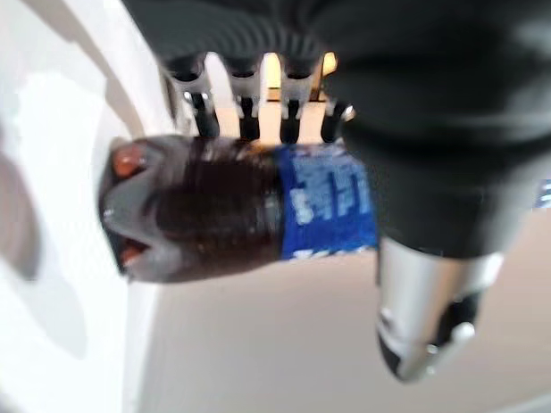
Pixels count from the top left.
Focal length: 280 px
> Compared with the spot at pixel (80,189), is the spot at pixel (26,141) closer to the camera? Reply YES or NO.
YES
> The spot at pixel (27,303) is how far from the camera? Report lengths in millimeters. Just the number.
72
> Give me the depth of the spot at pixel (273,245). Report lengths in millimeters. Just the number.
128
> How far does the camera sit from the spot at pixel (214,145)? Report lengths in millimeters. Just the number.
134
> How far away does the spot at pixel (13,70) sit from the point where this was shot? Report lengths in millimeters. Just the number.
74
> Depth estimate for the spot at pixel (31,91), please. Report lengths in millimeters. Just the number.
81
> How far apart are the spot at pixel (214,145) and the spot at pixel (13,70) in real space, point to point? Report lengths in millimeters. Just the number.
71
